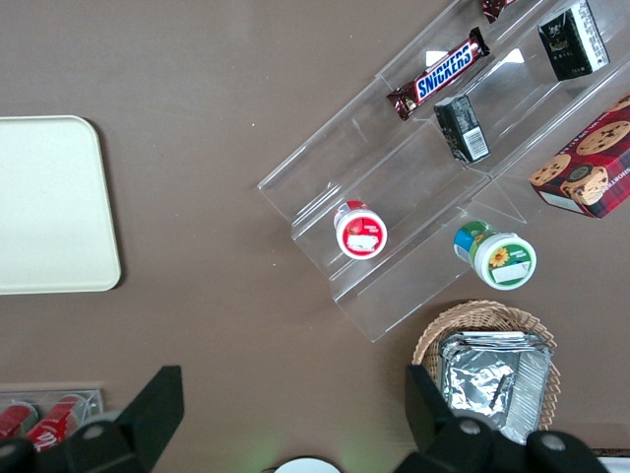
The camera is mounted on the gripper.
Estimate the real-world distance between the surface at (523, 304) and the surface at (539, 194). [cm] Number only. 24.8
how much farther is the surface at (523, 304) compared to the surface at (459, 58)
[cm] Number only. 18.6
is the surface at (290, 136) behind the surface at (539, 194) depth-wise
Reply YES or NO. YES.
